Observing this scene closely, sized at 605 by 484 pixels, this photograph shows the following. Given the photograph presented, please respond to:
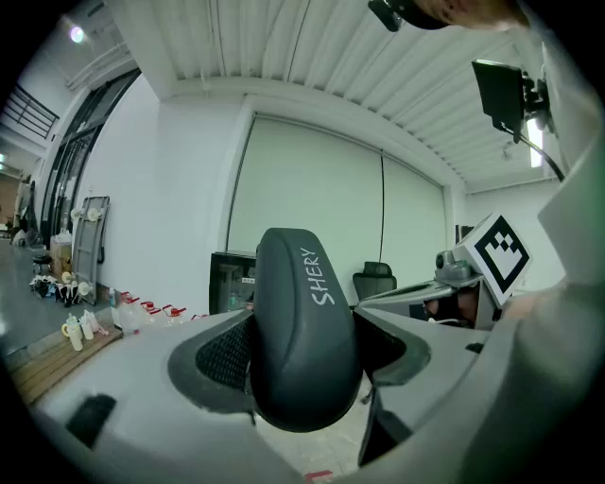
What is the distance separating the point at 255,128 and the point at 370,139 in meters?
1.455

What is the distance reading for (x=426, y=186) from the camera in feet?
6.417

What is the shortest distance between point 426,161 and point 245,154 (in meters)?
2.602

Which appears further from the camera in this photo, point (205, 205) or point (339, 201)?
point (339, 201)

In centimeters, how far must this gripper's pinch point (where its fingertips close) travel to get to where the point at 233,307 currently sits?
65.8

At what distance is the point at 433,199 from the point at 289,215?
259.5 centimetres

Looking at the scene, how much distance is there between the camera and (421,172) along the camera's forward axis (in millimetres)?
1918

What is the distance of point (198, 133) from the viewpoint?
100.4cm

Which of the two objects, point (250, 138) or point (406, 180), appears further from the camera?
point (406, 180)

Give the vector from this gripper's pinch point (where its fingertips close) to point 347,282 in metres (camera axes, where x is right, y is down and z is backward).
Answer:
(0.492, 0.411, -1.437)

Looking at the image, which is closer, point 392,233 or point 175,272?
point 175,272

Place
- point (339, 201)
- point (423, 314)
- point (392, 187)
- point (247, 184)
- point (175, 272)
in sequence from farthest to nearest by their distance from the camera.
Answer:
point (392, 187), point (339, 201), point (247, 184), point (175, 272), point (423, 314)

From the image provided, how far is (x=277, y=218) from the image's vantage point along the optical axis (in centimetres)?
138.7

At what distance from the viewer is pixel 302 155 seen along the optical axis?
1449 mm

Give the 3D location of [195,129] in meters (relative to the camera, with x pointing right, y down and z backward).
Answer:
(-1.071, -1.107, -0.993)

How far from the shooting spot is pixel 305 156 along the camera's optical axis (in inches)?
57.44

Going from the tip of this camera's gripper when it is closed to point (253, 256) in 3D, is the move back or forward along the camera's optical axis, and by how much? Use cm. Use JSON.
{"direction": "forward", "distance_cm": 52.6}

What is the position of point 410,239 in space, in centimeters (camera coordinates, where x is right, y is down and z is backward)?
(157.3, -2.5, -180.5)

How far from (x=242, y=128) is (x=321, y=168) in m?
0.927

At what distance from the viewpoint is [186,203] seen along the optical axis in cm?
100.7

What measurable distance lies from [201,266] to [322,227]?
1.199 m

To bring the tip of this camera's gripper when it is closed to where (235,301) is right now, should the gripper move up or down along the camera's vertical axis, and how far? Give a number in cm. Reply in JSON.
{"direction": "down", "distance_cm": 22.8}

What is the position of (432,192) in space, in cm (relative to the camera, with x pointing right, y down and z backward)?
(235.0, -89.4, -199.7)

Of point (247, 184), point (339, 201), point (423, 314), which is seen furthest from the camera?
point (339, 201)

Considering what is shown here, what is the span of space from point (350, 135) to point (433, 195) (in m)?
1.892

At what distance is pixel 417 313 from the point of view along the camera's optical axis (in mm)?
103

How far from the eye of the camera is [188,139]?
98.1 cm
